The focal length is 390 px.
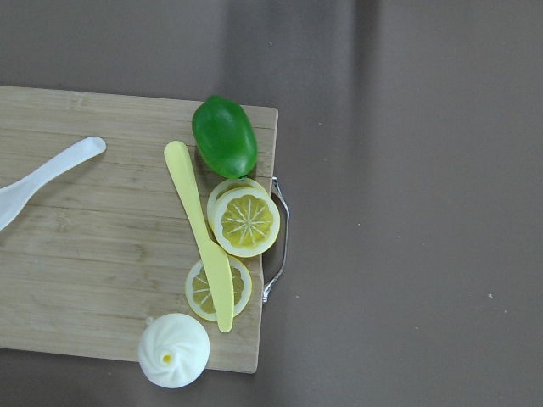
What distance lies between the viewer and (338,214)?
0.37 metres

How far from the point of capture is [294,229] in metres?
0.37

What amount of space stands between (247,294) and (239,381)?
0.08 m

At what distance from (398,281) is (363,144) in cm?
13.2

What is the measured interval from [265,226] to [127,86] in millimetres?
195

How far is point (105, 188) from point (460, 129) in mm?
336

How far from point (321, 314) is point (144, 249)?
173 millimetres

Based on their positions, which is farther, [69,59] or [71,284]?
[69,59]

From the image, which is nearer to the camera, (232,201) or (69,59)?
(232,201)

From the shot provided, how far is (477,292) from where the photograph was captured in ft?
1.19

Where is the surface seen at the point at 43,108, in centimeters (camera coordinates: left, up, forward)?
(21.3, 8.7, 36.5)

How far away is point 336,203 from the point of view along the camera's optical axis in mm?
370

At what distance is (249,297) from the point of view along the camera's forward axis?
34.6cm

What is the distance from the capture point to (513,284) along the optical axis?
0.36 metres

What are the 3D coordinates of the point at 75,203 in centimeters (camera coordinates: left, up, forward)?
(18.0, -0.2, 35.9)

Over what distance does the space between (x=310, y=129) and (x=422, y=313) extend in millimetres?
201

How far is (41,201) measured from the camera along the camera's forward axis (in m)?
0.36

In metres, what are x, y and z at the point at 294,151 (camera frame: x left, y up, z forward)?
(-0.021, 0.049, 0.374)

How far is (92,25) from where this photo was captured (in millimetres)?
386

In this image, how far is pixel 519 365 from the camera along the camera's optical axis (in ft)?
1.17

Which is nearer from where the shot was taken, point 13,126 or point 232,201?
point 232,201
